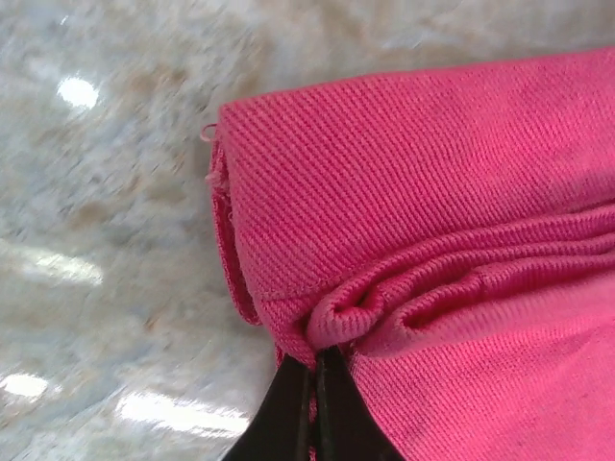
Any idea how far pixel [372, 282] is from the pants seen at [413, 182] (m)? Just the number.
0.028

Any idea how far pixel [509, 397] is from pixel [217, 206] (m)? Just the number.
0.110

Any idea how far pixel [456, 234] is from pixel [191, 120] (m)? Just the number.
0.075

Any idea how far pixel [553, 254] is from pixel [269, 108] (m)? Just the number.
0.094

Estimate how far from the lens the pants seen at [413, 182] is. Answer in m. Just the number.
0.097

